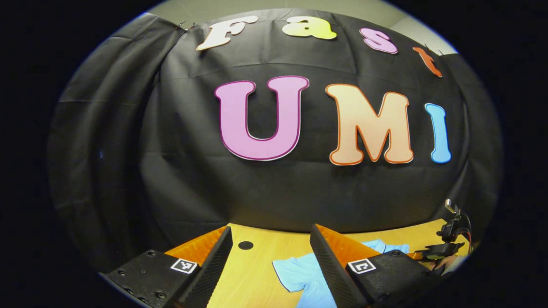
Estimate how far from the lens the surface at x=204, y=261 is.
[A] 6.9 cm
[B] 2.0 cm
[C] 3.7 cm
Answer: A
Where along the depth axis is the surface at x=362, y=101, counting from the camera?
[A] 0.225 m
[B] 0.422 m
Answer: B
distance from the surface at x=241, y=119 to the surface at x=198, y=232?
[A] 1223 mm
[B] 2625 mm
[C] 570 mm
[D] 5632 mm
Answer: C
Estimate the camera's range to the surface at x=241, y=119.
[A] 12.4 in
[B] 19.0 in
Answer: B
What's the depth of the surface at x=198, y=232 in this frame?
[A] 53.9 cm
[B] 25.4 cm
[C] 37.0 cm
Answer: A
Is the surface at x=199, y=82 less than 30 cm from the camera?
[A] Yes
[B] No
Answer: B
